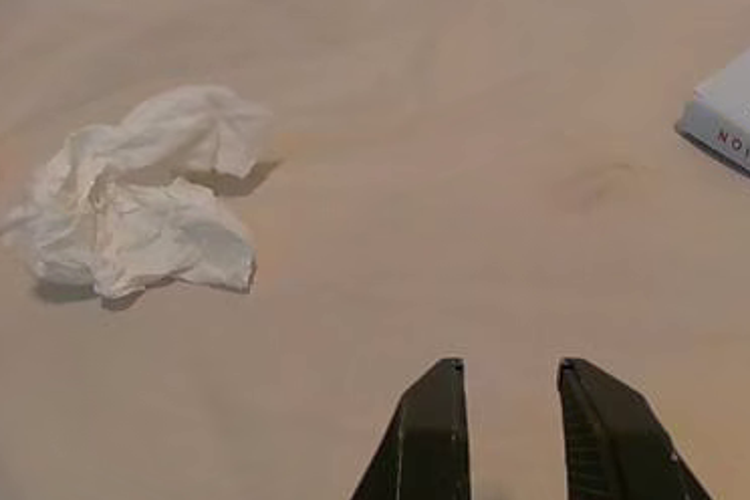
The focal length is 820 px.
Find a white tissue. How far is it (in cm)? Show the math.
Position in the image: (109, 218)
Edge pixels: (135, 109), (135, 291)
Apparent span = 291 - 109 = 182 px
Real span ≈ 4.7 cm
Depth = focal length × real span / apparent span = 820 × 4.7 / 182 = 21.2 cm
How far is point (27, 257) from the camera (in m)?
0.206
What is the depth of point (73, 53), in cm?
28.1
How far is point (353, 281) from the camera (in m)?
0.207
